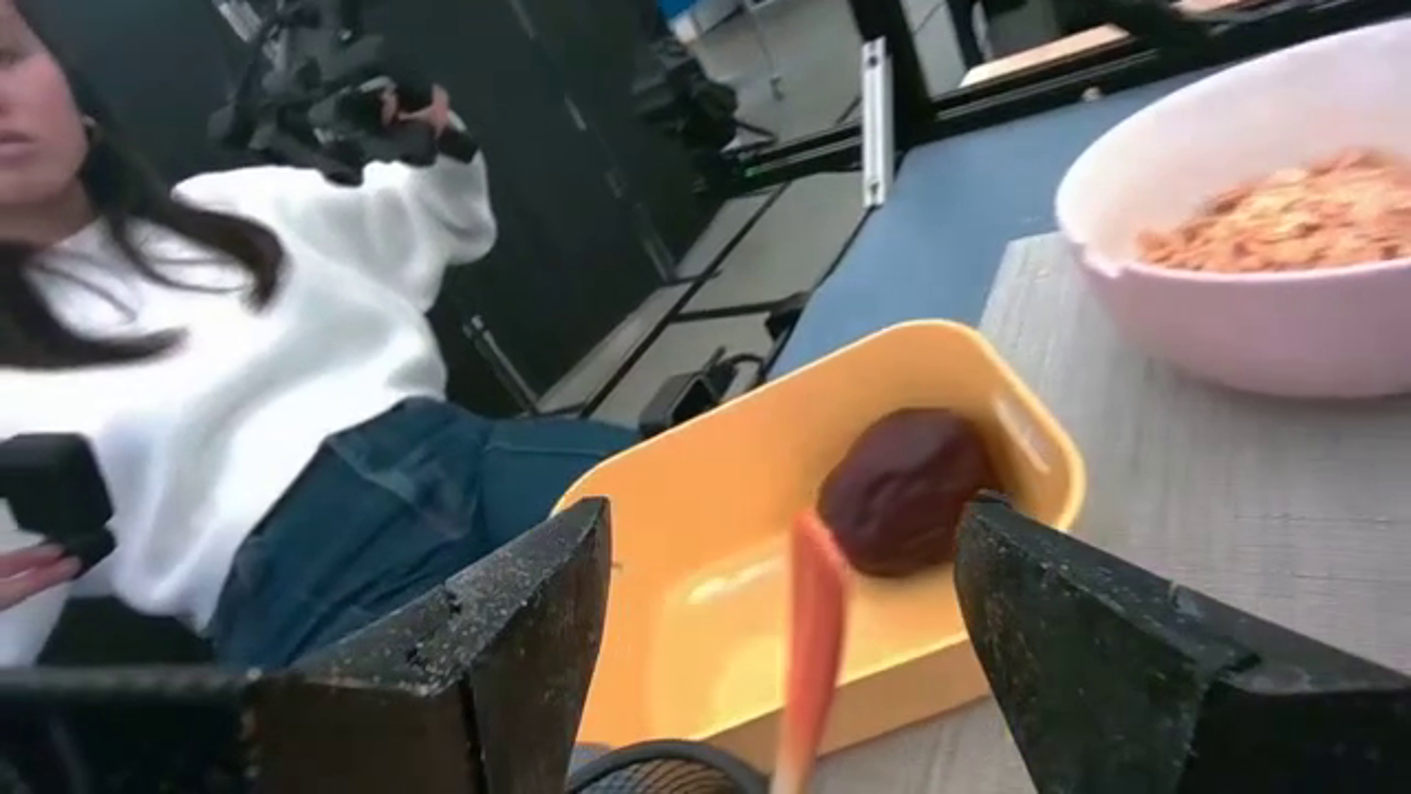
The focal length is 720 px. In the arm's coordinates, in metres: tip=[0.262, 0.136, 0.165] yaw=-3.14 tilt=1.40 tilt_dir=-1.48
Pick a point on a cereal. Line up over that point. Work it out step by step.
Cereal: pixel (1319, 217)
Going straight down, the gripper lands: below the picture
Offset right in the picture ≈ 0.188 m
Offset up in the picture ≈ 0.179 m
Picture right, in the arm's axes = (cos(yaw), sin(yaw)) = (cos(-3.14), sin(-3.14)) = (-1.000, -0.002)
Picture up, in the arm's axes = (-sin(yaw), cos(yaw)) = (0.002, -1.000)
Move = offset right × picture right + offset up × picture up = 0.188 × (-1.000, -0.002) + 0.179 × (0.002, -1.000) = (-0.188, -0.179) m
Goal = tip + move = (0.262, 0.136) + (-0.188, -0.179) = (0.074, -0.043) m
Distance to move = √((-0.188)² + (-0.179)²) = 0.260 m
Already lined up (within 0.02 m)? 0.260 ≥ 0.02, so no
